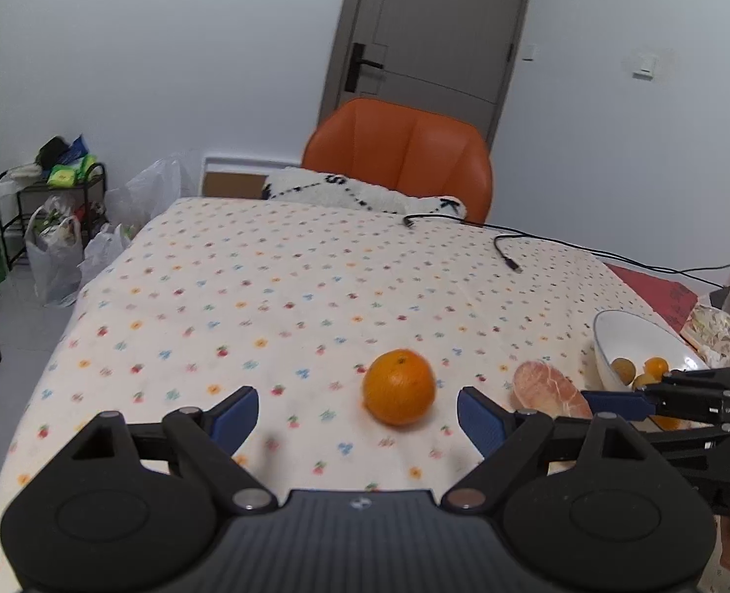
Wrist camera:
The flowered tablecloth at (x=265, y=296) has a depth from the camera of 28.0 centimeters.
The rack at (x=91, y=174) has a depth from the camera of 123.3 centimeters.
The point at (x=561, y=213) has a depth from the camera of 126.1 centimeters.
The point at (x=235, y=265) has a depth from the camera of 31.1 centimeters.
The point at (x=502, y=330) has a depth from the camera of 30.9 centimeters.
The orange chair at (x=402, y=154) has a depth from the camera of 90.6 centimeters.
The white cushion at (x=363, y=193) lies at roughly 82.2 centimeters from the camera.
